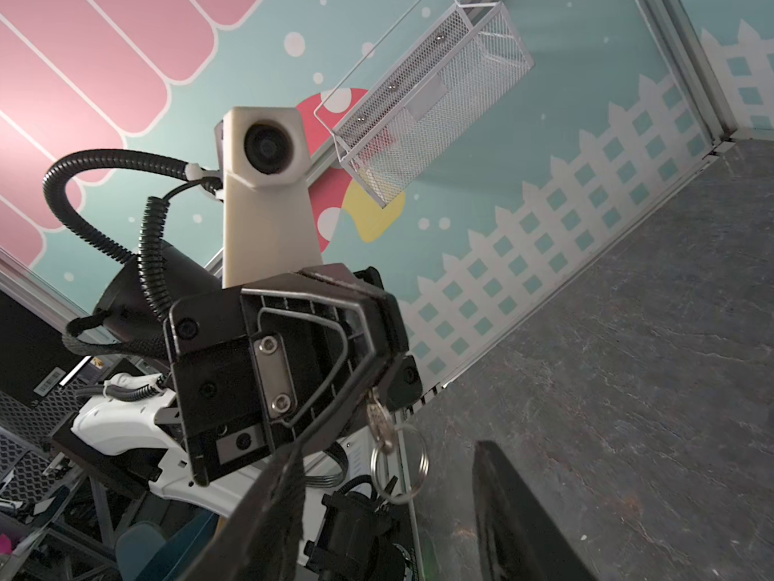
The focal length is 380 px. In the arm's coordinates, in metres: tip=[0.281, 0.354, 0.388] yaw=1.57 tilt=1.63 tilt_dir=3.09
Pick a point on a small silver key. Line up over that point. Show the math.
Small silver key: pixel (377, 420)
Spot straight below the gripper: below the picture
Error right in the picture ≈ -0.016 m
Error up in the picture ≈ 0.036 m
Picture right, in the arm's axes = (cos(yaw), sin(yaw)) = (cos(1.57), sin(1.57)) = (0.001, 1.000)
Picture up, in the arm's axes = (-sin(yaw), cos(yaw)) = (-1.000, 0.001)
Move = error right * picture right + error up * picture up = -0.016 * (0.001, 1.000) + 0.036 * (-1.000, 0.001) = (-0.036, -0.016) m
New position = tip + move = (0.281, 0.354) + (-0.036, -0.016) = (0.245, 0.338) m
Length of the move = sqrt((-0.036)^2 + (-0.016)^2) = 0.039 m
Lined up already (within 0.02 m)? 0.039 >= 0.02, so no
